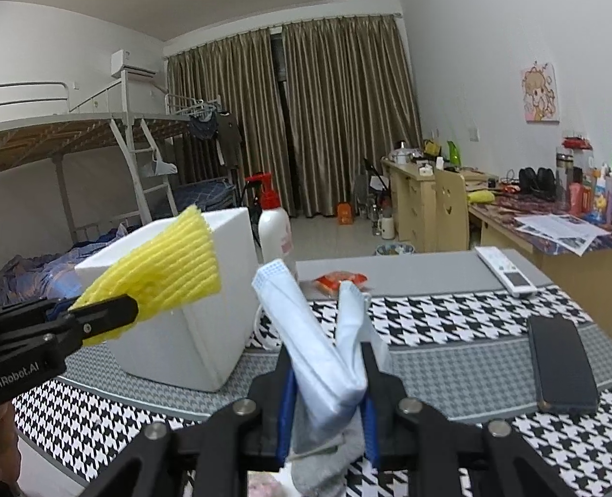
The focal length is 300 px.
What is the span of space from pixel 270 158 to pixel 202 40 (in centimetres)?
215.1

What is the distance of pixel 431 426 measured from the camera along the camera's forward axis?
60 millimetres

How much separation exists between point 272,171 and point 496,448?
4001 mm

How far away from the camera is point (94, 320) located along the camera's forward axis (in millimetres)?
134

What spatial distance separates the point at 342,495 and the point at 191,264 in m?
0.20

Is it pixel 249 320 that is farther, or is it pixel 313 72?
pixel 313 72

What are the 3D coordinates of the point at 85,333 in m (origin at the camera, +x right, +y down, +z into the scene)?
(-0.124, 0.043, 0.127)

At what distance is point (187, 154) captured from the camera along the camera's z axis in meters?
3.86

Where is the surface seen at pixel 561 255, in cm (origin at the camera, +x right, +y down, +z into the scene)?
(59.0, 0.0, 50.5)

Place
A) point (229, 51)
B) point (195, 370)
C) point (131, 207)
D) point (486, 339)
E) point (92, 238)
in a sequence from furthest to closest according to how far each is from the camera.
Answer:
point (229, 51) > point (131, 207) > point (92, 238) > point (486, 339) > point (195, 370)

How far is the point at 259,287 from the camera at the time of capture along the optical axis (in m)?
0.14

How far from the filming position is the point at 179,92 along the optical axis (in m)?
3.60

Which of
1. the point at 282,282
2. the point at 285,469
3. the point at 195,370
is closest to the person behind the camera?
the point at 282,282

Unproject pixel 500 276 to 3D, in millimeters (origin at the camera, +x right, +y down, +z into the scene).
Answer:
(317, 40, 413)

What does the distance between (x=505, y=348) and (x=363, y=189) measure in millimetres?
3334

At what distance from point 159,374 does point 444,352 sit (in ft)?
1.11

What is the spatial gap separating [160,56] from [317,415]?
4903 mm

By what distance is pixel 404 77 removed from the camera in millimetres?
3220

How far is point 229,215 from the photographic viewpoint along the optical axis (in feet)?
1.20

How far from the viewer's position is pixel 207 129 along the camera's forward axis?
2.84 m

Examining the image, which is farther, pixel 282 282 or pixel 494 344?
pixel 494 344

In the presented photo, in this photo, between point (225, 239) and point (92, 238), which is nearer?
point (225, 239)

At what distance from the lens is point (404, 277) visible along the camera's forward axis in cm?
48.8
